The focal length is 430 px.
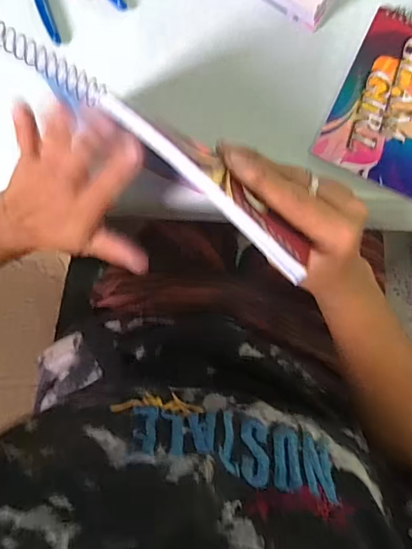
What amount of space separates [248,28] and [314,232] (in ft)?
0.726

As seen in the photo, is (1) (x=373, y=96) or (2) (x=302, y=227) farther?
(1) (x=373, y=96)

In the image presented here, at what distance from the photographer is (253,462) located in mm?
275

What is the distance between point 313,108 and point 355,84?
0.041 metres

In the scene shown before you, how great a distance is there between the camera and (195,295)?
0.469 meters

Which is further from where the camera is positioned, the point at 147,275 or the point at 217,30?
the point at 147,275

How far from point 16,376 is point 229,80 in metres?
0.448

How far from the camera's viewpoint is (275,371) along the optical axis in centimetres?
44.0

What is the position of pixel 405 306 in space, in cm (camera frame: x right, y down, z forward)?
(53.0, 7.9, 116.7)

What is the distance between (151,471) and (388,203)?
0.873 feet

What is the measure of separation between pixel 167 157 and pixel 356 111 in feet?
0.703

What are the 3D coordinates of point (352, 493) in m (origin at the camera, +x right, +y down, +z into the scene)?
(0.086, 0.127, 0.271)

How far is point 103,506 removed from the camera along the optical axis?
0.218m

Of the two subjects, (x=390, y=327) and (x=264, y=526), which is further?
(x=390, y=327)

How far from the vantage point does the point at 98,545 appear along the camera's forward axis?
7.83 inches

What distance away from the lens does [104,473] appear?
23.9 cm

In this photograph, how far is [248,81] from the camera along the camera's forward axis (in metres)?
0.356

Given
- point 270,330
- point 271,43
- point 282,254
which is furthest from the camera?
point 270,330

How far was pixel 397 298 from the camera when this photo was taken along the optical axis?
3.874 feet

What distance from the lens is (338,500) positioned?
26.4 cm

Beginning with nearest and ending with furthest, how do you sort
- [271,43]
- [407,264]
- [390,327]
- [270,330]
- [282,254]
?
1. [282,254]
2. [390,327]
3. [271,43]
4. [270,330]
5. [407,264]

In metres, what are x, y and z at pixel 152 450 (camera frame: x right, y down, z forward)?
(-0.031, 0.099, 0.260)

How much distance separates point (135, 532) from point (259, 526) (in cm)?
7.2
